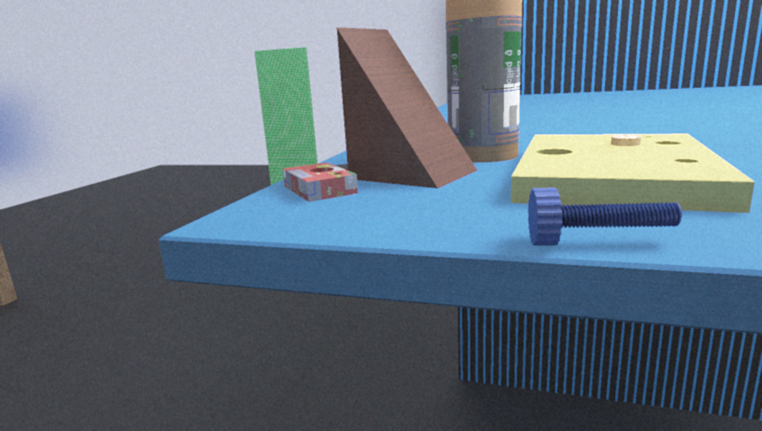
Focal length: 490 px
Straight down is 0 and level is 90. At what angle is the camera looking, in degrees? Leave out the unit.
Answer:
73
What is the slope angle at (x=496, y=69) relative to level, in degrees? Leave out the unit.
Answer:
90
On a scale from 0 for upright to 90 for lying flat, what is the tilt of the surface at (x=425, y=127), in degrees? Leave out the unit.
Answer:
36
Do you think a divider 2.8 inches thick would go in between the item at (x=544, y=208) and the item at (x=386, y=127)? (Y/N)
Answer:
Y.
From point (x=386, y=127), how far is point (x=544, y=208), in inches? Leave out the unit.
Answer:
7.1
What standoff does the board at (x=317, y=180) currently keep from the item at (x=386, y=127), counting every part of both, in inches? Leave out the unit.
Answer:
0.6
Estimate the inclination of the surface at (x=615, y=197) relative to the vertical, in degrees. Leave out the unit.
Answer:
0
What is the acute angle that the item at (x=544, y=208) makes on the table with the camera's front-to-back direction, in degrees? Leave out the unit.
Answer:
82
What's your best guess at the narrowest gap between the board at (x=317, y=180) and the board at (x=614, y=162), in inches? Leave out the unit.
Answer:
4.5
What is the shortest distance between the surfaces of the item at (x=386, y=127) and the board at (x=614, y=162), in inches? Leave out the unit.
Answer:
1.6
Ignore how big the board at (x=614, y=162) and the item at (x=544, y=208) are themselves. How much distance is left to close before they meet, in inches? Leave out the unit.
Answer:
2.1
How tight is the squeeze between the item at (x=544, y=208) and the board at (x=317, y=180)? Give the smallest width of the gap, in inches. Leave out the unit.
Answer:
5.8
